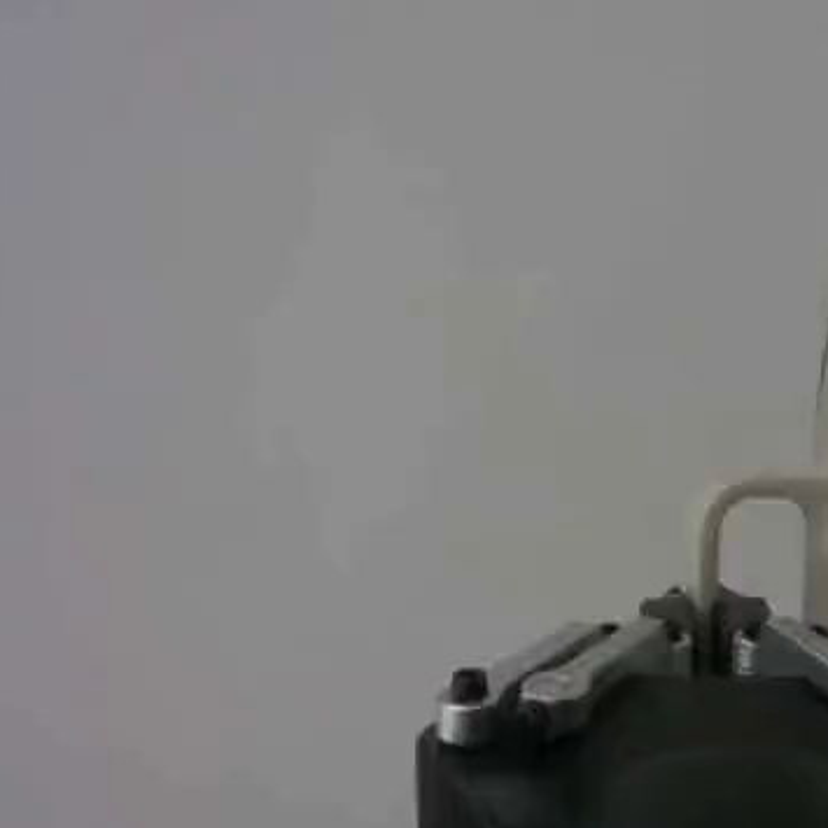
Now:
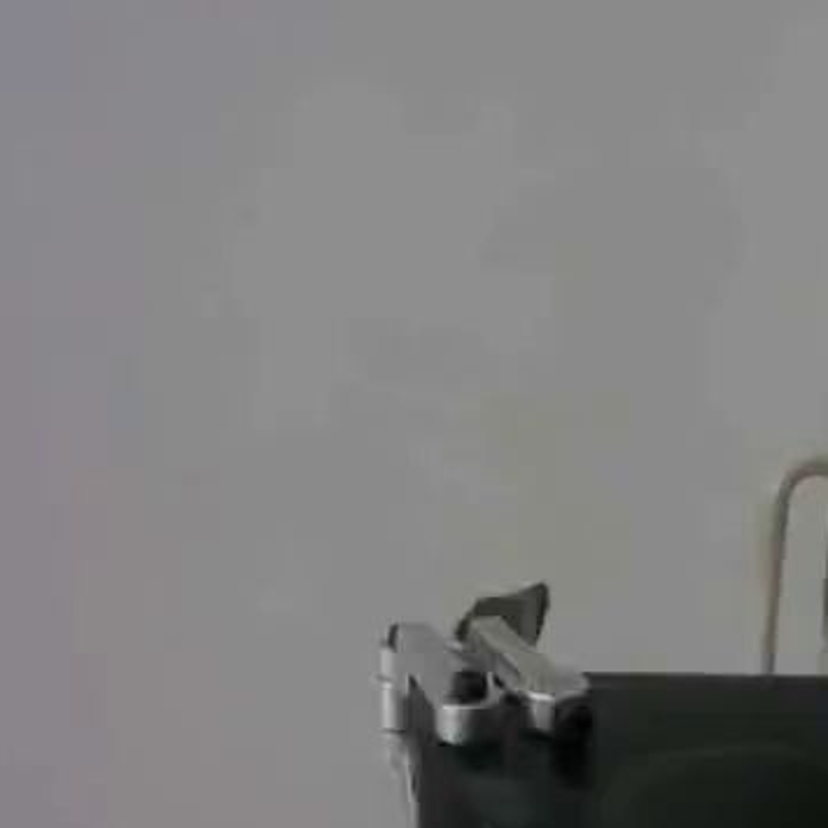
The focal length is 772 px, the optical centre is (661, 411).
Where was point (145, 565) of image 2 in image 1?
[257, 194]
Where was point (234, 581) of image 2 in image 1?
[347, 208]
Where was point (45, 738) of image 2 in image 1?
[184, 374]
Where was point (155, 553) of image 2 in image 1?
[265, 181]
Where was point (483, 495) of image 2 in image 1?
[602, 101]
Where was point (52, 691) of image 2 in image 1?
[184, 328]
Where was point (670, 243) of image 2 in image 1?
out of view
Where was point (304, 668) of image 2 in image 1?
[425, 299]
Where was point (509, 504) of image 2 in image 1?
[630, 110]
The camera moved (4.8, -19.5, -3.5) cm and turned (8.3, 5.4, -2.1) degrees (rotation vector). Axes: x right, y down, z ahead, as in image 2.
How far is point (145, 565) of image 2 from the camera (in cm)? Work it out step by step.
Same point in image 1: (257, 194)
Lens distortion: small
With the camera's turn undone = (257, 194) rotated by (-8.3, -5.4, 2.1) degrees = (181, 286)
Disparity in y = 286 - 565 = -279 px
Pixels from centre = 286 - 411 = -125 px
Depth = (focal length × move down - pixels from centre × move ahead) / disparity = (772 × (-19.5) - (-125) × (-3.5)) / (-279) = (-15054 - 437.5) / (-279) = -15491.5 / (-279) = 55.5 cm
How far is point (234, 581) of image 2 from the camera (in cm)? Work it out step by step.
Same point in image 1: (347, 208)
Lens distortion: small
With the camera's turn undone = (347, 208) rotated by (-8.3, -5.4, 2.1) degrees = (275, 305)
Disparity in y = 305 - 581 = -276 px
Pixels from centre = 305 - 411 = -106 px
Depth = (focal length × move down - pixels from centre × move ahead) / disparity = (772 × (-19.5) - (-106) × (-3.5)) / (-276) = (-15054 - 371) / (-276) = -15425 / (-276) = 55.9 cm
